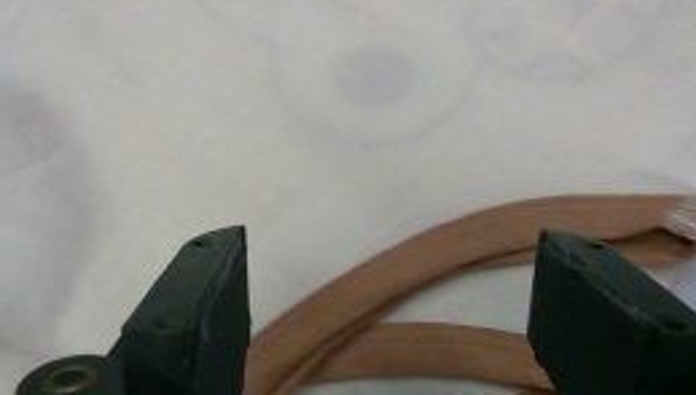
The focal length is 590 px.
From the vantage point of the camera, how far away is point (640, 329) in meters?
0.068

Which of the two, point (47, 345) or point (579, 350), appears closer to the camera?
point (579, 350)

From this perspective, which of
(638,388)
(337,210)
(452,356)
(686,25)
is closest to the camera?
(638,388)

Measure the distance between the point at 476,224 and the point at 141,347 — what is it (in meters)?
0.094

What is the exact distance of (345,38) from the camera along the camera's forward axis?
17.9 cm

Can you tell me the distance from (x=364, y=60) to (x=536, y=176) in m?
0.060

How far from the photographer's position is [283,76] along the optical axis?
174 mm

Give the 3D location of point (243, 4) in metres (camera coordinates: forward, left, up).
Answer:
(0.190, 0.033, 0.061)

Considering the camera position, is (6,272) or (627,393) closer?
(627,393)

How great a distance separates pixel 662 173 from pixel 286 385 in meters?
0.107

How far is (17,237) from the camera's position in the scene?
152 mm

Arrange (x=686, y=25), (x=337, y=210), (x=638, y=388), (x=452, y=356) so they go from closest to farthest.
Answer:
(x=638, y=388) → (x=452, y=356) → (x=337, y=210) → (x=686, y=25)

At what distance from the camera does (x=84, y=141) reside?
0.167 meters

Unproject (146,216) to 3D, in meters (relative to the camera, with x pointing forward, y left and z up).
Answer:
(0.153, 0.053, -0.005)

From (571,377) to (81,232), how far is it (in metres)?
0.124

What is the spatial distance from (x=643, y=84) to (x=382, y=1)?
8.0 cm

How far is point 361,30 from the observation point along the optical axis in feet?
0.592

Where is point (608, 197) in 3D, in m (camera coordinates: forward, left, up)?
(0.142, -0.063, 0.000)

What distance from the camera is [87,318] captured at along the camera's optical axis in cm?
13.9

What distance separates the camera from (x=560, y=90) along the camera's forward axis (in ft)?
0.537

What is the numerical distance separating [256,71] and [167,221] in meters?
0.053

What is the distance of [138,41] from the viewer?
18.6cm

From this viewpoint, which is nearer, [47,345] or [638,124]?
[47,345]
